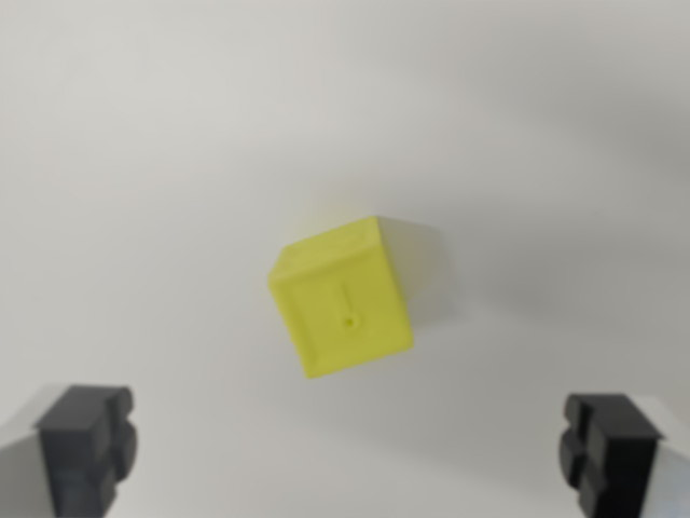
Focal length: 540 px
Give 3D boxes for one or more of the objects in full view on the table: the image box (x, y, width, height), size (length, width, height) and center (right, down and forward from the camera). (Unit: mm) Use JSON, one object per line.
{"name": "yellow cube", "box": [268, 217, 145, 161], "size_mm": [55, 53, 53], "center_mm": [-1, 15, 268]}

